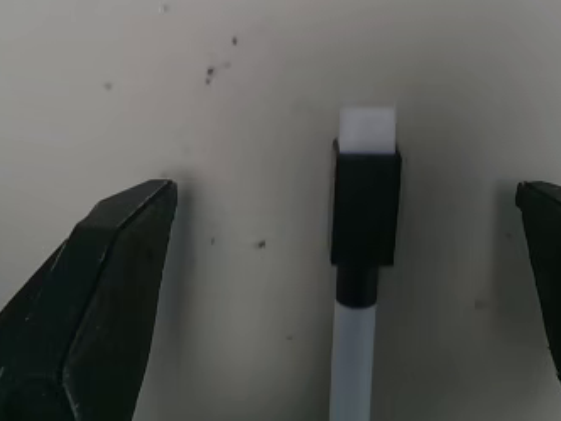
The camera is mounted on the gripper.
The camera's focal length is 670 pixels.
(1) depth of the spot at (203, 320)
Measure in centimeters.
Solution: 16.1 centimeters.
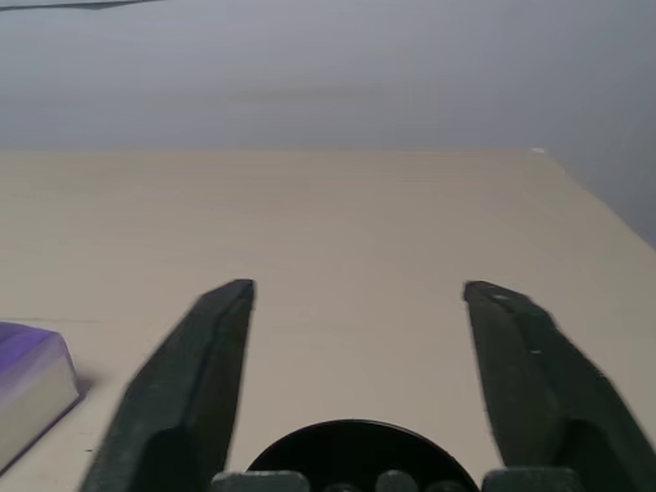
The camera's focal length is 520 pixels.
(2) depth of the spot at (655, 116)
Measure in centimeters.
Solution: 134.4 centimeters.
